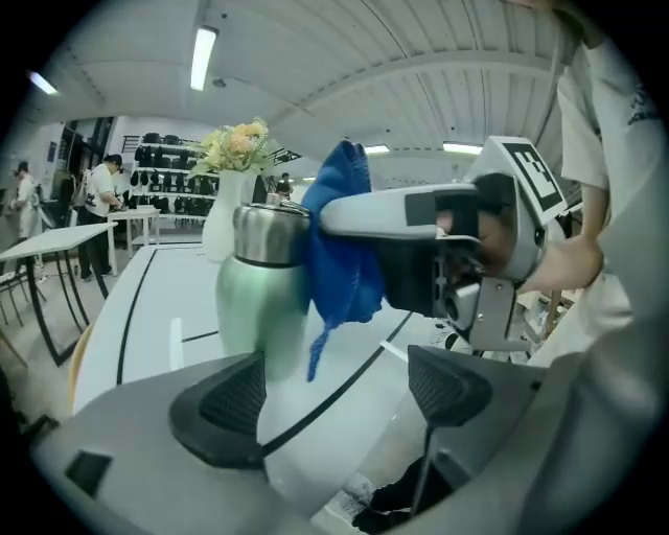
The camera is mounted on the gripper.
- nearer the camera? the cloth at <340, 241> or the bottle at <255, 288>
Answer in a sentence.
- I'd say the bottle.
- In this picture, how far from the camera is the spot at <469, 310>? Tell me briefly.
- About 10.0 cm from the camera.
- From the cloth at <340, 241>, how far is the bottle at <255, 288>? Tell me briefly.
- roughly 6.8 cm
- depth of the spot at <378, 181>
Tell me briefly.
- Depth: 428.9 cm.
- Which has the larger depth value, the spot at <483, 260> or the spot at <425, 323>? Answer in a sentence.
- It would be the spot at <425, 323>.
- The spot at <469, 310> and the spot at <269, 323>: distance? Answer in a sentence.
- I get 14.8 cm.
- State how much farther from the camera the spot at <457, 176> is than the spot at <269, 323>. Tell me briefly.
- 264.4 cm more distance.
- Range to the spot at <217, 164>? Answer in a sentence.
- It's 23.0 cm away.
